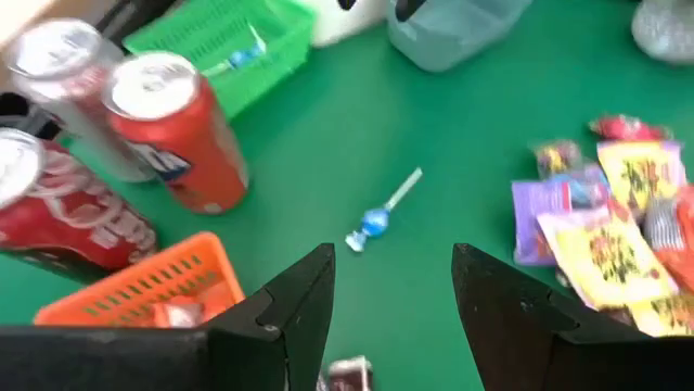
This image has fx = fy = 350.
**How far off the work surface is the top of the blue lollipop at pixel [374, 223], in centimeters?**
1.5

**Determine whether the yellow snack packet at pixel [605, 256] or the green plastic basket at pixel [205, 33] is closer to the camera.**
yellow snack packet

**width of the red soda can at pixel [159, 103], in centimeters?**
5.9

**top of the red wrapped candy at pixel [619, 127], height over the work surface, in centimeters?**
2.0

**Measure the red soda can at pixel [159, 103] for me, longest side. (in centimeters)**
12.8

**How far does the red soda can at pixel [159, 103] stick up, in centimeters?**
12.2

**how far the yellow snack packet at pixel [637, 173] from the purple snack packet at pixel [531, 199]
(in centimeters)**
11.8

